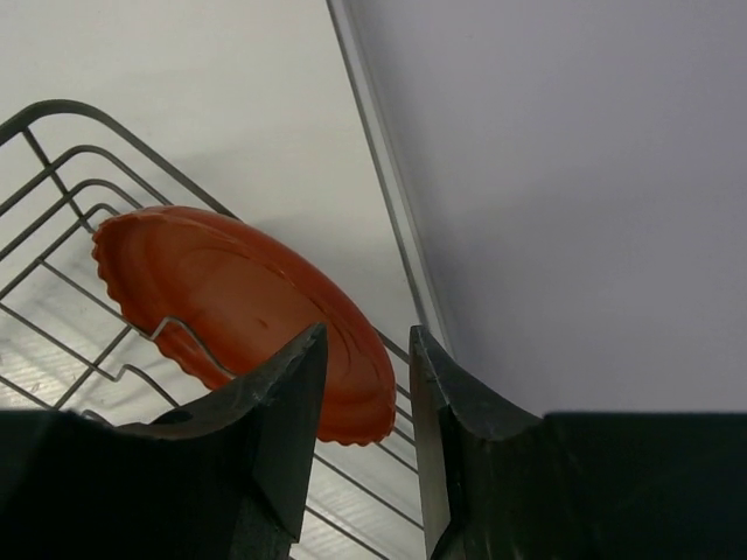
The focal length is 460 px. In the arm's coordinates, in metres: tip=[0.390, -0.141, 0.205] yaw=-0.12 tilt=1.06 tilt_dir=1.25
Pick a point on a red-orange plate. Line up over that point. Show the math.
Red-orange plate: at (188, 245)
Where the gripper would land: (290, 341)
Gap right in the picture: about -0.064 m
Gap up in the picture: about 0.045 m
Picture right, in the arm's axes = (cos(yaw), sin(yaw)) = (cos(-0.12), sin(-0.12)) = (0.993, -0.120)
Picture up, in the arm's axes = (-sin(yaw), cos(yaw)) = (0.120, 0.993)
Move = gap right * picture right + gap up * picture up = -0.064 * (0.993, -0.120) + 0.045 * (0.120, 0.993) = (-0.058, 0.052) m
Target = tip + move = (0.390, -0.141) + (-0.058, 0.052) = (0.332, -0.089) m
Distance to move = sqrt((-0.058)^2 + 0.052^2) = 0.078 m
Already lined up (within 0.02 m)? 0.078 >= 0.02, so no
